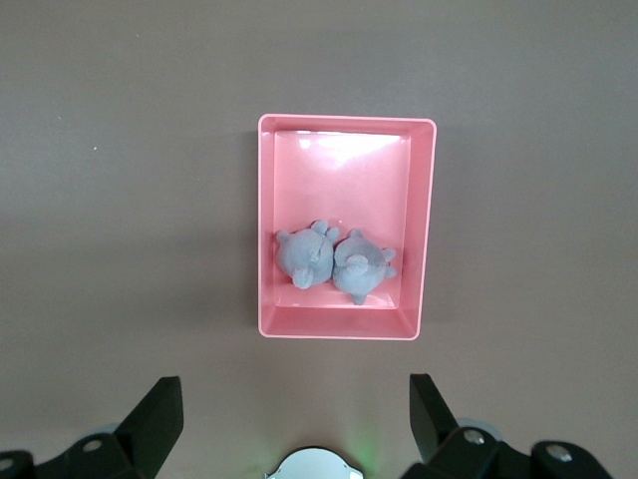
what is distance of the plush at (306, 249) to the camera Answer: 58.9 cm
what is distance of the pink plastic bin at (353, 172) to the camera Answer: 62.6 cm
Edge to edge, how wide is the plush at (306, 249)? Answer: 8.9 cm
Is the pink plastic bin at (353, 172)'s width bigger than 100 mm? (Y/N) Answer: Y
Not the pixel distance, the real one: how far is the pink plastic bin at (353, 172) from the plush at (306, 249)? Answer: 15.0 cm
